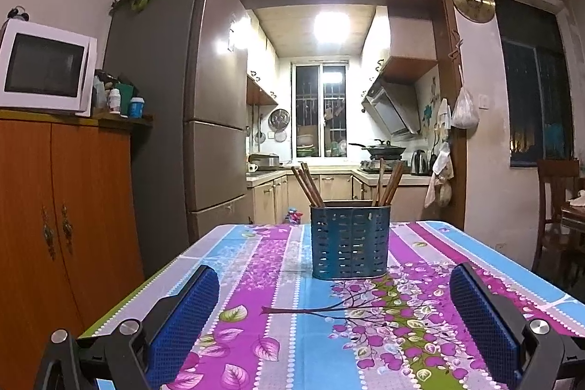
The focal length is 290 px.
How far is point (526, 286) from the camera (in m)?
0.42
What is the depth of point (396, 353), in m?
0.30
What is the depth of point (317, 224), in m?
0.52
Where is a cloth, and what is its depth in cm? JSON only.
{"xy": [301, 373], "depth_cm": 26.7}
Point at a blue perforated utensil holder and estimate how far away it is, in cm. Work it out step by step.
Position in the image: (348, 231)
Edges: (311, 240), (388, 240)
Size in pixels = 388 - 311 = 77 px
True size ~ 14.2 cm
Distance from the camera = focal length * true size / size in pixels = 290 * 14.2 / 77 = 53.5 cm
